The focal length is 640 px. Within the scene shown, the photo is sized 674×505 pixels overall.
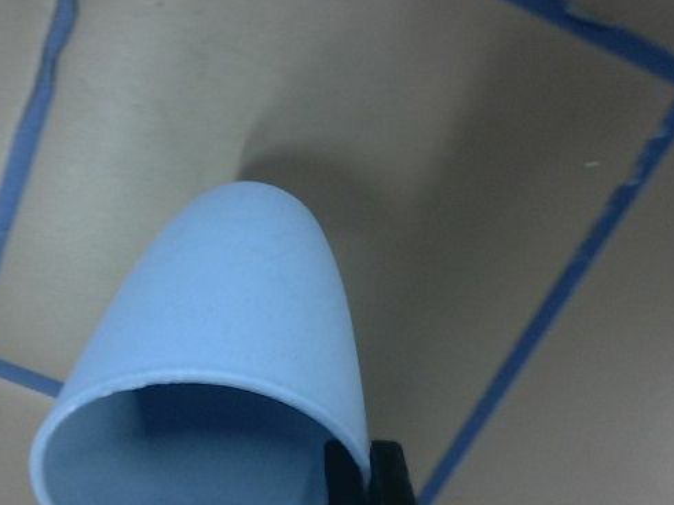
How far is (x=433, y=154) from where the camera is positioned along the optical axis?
26.8 cm

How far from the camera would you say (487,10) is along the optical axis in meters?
0.249

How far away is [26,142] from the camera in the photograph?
26.0cm

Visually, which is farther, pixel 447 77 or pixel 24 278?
pixel 24 278

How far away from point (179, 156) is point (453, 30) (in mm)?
121

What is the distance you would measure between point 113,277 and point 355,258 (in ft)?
0.355

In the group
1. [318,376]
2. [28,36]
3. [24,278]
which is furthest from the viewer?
[24,278]

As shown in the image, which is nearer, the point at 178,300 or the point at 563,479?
the point at 178,300

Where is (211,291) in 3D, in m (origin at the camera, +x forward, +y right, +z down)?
(0.149, -0.030, 0.009)

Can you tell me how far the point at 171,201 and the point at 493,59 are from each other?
0.473 feet

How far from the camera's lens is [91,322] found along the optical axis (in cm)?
28.9

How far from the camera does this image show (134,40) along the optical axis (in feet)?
0.813

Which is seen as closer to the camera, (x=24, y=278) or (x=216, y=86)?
(x=216, y=86)

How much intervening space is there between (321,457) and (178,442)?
1.74 inches

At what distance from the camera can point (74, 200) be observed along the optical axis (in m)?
0.269

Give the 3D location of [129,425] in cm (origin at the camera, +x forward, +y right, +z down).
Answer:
(18.1, -5.9, 5.0)

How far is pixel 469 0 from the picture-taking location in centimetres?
24.7

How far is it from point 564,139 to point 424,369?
120 millimetres

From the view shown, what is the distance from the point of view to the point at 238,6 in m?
0.245

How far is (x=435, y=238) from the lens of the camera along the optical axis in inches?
11.04

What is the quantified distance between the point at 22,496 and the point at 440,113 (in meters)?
0.279

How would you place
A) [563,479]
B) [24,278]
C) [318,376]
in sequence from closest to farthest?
1. [318,376]
2. [24,278]
3. [563,479]

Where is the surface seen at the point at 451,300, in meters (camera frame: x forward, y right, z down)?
(0.291, 0.052, 0.022)
